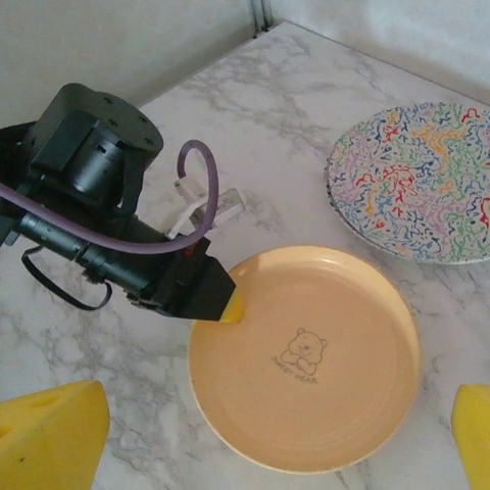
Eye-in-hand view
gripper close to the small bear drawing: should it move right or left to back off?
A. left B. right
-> A
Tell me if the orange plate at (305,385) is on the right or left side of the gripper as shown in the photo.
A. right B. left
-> A
